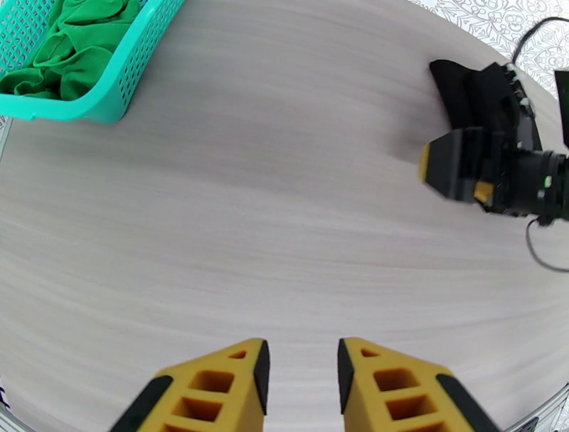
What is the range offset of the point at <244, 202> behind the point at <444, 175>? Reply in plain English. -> Looks like 3.4 centimeters.
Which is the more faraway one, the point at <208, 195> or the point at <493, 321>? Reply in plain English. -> The point at <493, 321>, by depth.
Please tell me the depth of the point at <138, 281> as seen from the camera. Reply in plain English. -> 22.8 centimeters.
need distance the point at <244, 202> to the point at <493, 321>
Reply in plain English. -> Close to 35.9 centimeters.
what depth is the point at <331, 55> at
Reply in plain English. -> 31.2 centimeters from the camera.
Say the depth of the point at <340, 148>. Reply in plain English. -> About 29.4 centimeters.
